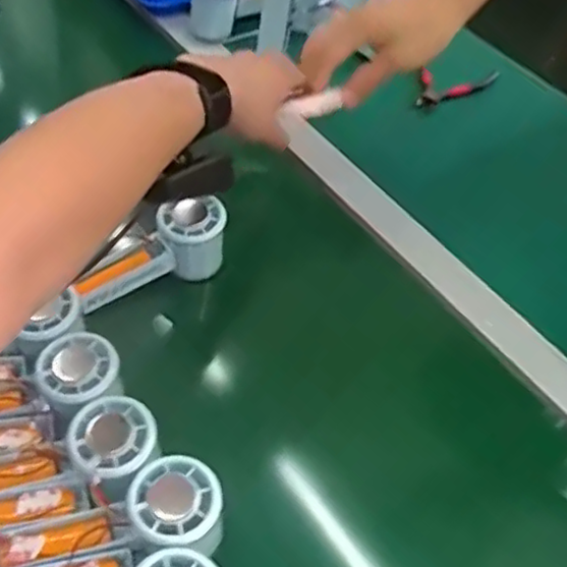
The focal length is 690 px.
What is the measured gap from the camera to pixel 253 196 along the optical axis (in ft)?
2.489

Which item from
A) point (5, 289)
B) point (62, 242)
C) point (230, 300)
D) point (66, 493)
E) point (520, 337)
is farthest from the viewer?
point (230, 300)

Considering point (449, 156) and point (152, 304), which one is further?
point (449, 156)

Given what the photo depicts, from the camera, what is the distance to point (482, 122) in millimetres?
837

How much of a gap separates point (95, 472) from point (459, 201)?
56.9 cm

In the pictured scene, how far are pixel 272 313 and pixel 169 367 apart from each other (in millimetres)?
135

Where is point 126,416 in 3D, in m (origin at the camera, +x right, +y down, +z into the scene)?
(-0.104, 0.088, 0.438)

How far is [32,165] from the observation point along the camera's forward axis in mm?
304

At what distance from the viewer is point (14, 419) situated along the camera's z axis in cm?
44.7

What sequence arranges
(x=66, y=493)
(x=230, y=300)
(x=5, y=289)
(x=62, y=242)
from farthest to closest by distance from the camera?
(x=230, y=300) > (x=66, y=493) > (x=62, y=242) > (x=5, y=289)

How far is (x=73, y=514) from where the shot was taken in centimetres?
41.6

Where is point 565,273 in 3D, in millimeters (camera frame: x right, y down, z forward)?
(315, -8, 839)

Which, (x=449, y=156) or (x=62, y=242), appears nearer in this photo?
(x=62, y=242)

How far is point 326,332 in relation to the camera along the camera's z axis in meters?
0.841

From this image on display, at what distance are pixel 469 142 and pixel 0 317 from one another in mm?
663

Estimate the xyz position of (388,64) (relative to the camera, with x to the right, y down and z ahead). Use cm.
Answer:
(8.6, -18.7, 63.1)

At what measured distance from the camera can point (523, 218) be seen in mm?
844

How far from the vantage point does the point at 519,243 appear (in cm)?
84.2

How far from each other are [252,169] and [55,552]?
1.535 feet

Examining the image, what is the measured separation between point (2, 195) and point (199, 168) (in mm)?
202

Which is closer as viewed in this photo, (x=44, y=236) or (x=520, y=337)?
(x=44, y=236)

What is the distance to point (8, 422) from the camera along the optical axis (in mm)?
447

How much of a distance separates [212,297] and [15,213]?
18.28 inches
